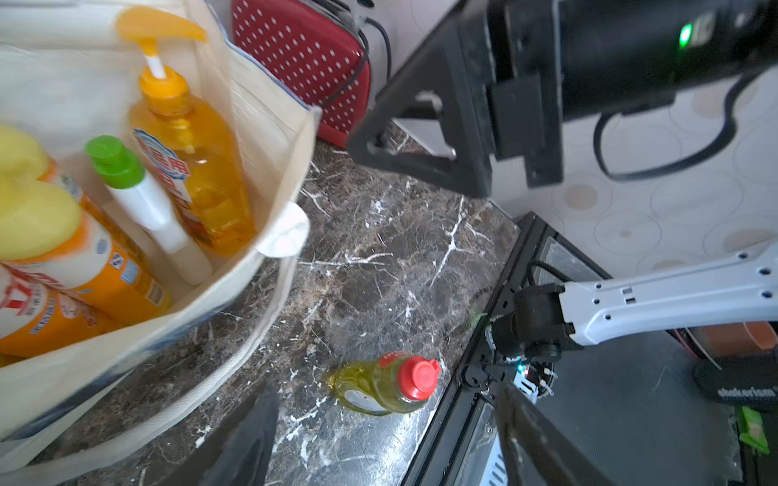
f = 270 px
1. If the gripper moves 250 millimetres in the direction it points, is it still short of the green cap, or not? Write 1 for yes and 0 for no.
0
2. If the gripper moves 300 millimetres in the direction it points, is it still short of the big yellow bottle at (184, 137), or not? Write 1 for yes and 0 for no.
0
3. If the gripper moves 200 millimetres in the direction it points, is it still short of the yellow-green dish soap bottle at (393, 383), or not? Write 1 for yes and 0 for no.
0
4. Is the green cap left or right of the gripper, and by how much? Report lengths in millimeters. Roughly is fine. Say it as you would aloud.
Two hundred nineteen millimetres to the left.
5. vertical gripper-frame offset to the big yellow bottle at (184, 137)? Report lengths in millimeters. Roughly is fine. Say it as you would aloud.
Fifty-six millimetres up.
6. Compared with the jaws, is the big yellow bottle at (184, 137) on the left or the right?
Left.
